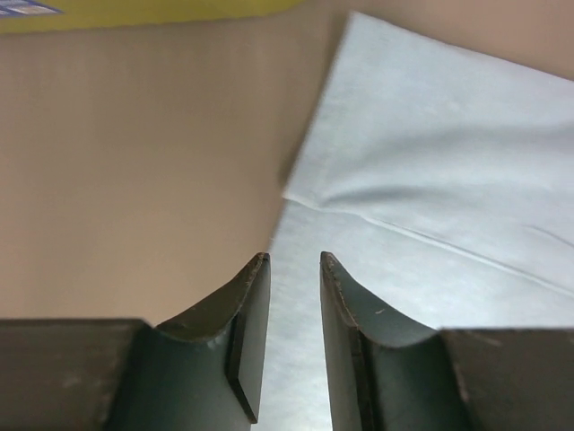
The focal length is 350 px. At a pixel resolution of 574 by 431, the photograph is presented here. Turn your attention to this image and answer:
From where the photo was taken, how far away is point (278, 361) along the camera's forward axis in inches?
11.37

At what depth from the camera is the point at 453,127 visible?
8.84 inches

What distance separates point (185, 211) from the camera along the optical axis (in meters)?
0.271

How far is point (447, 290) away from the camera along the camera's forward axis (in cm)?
25.2

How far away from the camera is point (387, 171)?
0.239 m

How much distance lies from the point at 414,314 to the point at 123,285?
239mm

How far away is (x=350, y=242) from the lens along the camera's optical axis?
0.840 ft

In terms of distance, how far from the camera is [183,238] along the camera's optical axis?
27.7 cm

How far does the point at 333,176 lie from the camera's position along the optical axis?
0.808 ft

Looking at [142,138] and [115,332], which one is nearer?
[115,332]

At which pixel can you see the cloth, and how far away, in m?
(448, 180), 0.234 m

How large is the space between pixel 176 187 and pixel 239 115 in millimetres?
74

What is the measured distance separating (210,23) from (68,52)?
0.112m

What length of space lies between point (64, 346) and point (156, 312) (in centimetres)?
29.0

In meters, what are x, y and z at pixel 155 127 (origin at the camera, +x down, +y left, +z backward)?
(-0.065, 0.101, -0.259)

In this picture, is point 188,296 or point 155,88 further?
point 188,296

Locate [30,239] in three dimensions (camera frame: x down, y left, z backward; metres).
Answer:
(0.020, 0.227, -0.301)
